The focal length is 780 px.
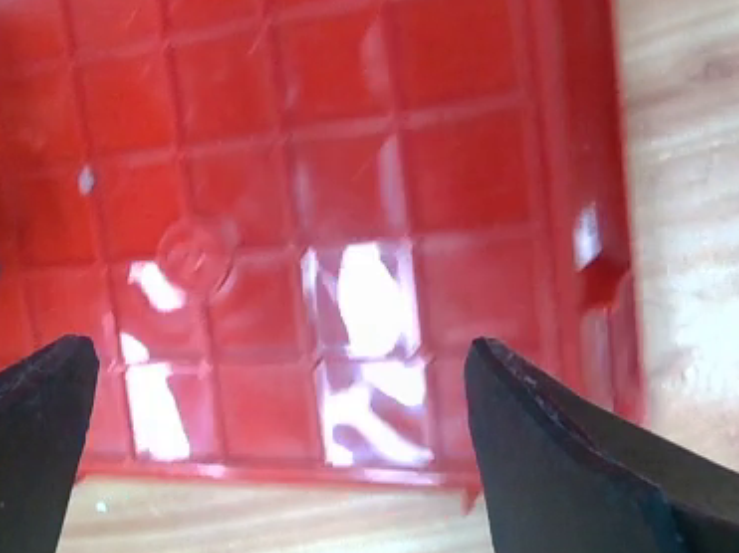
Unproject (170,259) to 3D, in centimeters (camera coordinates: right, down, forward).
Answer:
(-7.3, -0.6, 27.9)

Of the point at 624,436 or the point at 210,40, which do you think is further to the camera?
the point at 210,40

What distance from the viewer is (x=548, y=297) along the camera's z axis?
244 millimetres

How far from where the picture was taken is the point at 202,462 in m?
0.292

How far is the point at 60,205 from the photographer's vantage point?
0.288m

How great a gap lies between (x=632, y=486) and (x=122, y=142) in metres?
0.238

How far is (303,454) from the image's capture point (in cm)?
27.9

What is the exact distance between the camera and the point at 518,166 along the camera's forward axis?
0.238 metres

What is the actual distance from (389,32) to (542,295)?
94 millimetres

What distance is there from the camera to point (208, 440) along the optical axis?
11.39 inches

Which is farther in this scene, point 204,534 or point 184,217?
point 204,534

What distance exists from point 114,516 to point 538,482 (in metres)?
0.349

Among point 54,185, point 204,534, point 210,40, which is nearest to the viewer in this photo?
point 210,40

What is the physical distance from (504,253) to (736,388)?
122 millimetres

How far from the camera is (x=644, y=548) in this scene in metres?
0.075

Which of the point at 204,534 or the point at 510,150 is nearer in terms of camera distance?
the point at 510,150

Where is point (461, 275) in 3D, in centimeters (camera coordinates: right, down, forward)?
(2.9, 0.0, 25.0)

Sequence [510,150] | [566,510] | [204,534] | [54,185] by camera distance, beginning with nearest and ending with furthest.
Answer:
1. [566,510]
2. [510,150]
3. [54,185]
4. [204,534]

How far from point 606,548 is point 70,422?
9.2 cm

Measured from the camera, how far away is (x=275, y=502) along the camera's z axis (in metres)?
0.371

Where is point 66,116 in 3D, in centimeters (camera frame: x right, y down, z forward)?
(-11.3, -6.0, 28.0)

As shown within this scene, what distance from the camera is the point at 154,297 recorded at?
0.932 ft

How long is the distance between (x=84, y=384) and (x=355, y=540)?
0.247m
